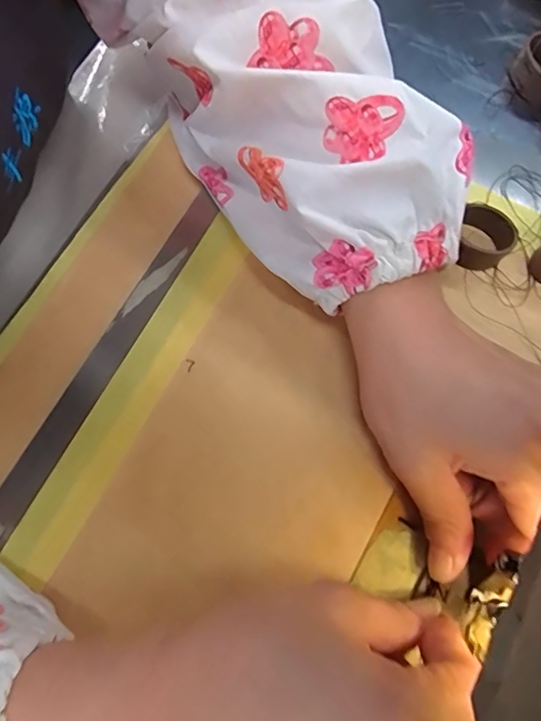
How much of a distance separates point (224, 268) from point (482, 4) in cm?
22.8

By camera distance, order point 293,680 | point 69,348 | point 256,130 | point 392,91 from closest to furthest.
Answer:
1. point 293,680
2. point 392,91
3. point 256,130
4. point 69,348

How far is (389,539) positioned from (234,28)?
8.56 inches

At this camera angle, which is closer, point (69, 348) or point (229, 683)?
point (229, 683)

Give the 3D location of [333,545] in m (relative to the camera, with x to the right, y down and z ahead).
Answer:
(0.027, 0.079, 0.218)

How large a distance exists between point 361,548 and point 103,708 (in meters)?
0.114

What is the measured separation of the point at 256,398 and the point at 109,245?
0.106 meters

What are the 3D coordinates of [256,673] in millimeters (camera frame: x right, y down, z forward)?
(-4, 91, 148)

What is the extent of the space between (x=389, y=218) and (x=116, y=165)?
160mm

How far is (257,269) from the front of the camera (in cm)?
24.5

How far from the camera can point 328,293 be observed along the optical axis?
0.204 metres

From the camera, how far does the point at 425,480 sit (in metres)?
0.197

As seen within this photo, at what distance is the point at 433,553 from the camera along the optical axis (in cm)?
20.7

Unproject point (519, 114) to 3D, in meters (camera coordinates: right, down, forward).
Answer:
(0.135, -0.134, 0.270)

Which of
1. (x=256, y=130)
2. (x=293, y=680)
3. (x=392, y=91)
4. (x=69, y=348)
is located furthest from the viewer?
(x=69, y=348)

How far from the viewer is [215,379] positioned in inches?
9.17

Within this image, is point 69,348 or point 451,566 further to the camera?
point 69,348

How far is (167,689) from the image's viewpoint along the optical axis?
151 mm

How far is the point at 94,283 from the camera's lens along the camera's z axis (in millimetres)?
241

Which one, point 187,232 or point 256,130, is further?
point 187,232

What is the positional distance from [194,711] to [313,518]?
0.295 feet

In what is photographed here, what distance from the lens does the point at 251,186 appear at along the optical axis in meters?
0.219

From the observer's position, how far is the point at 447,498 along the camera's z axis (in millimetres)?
199
